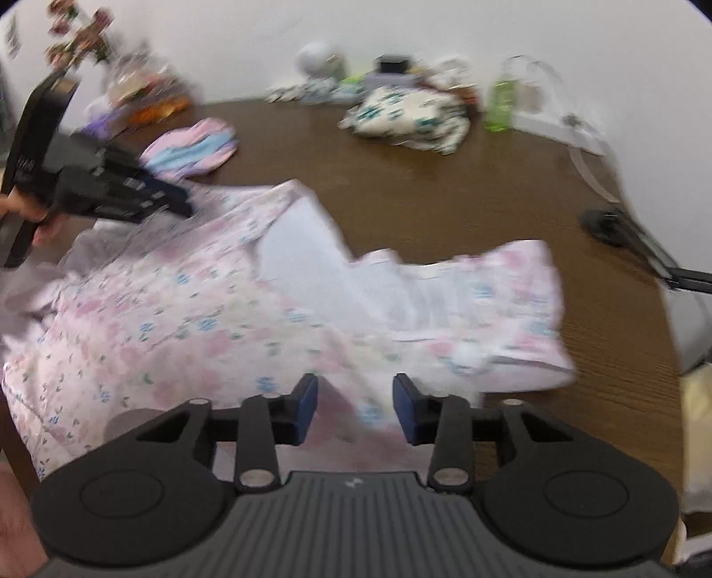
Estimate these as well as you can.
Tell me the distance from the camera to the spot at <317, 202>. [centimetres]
31.4 centimetres.

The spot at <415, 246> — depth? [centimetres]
26.4 centimetres.

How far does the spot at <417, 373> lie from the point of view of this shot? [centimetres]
17.8 centimetres.

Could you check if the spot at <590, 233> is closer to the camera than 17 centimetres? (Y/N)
N.

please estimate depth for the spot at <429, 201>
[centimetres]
30.7 centimetres.

